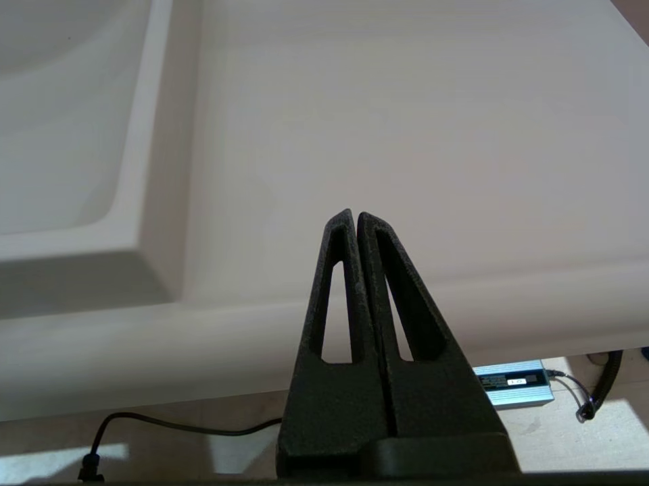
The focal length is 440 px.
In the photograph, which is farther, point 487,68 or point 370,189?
point 487,68

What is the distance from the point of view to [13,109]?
0.395 meters

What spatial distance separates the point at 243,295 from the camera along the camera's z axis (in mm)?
241

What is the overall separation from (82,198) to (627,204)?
1.203ft

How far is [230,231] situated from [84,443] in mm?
885

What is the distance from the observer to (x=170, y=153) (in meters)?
0.250

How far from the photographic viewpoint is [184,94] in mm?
298

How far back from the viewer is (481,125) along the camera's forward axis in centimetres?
31.0

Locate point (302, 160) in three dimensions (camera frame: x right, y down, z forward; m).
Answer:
(-0.015, -0.056, 0.296)

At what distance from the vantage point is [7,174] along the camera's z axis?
0.345m

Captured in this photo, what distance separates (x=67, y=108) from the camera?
382 mm

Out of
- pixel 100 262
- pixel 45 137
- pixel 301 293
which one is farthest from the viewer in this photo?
pixel 45 137

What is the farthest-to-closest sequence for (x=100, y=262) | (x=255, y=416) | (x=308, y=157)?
(x=255, y=416) > (x=308, y=157) > (x=100, y=262)

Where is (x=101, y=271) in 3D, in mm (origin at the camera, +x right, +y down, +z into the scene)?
(-103, 13, 200)

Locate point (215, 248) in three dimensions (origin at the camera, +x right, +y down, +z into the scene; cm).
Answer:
(-6.4, 0.4, 25.8)

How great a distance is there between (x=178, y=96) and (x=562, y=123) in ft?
0.875

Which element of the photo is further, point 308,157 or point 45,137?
point 45,137

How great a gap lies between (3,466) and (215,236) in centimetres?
97.3

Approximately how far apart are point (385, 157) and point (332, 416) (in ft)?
0.805

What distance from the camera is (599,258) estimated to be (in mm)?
250

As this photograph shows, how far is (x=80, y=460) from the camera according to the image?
2.898 feet

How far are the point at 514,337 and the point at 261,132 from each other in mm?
212

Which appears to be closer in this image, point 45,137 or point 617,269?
point 617,269
